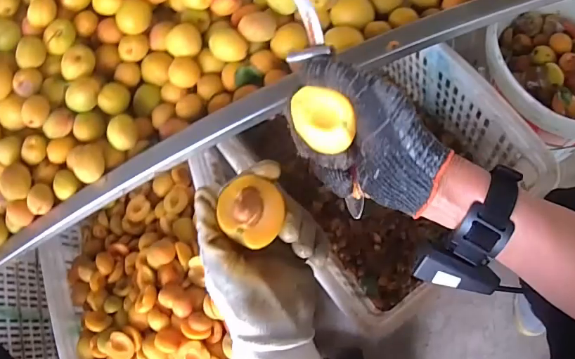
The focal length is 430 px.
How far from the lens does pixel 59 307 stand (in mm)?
653

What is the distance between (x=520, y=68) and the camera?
0.610 m

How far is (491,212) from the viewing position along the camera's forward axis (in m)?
0.270

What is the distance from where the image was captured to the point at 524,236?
264 mm

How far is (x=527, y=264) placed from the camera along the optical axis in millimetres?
267

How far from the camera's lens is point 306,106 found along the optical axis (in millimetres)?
296

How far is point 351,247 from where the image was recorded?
29.72 inches

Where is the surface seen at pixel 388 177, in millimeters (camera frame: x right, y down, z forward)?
(68, -2, 288)

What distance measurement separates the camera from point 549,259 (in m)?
0.260

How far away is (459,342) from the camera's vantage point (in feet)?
2.302
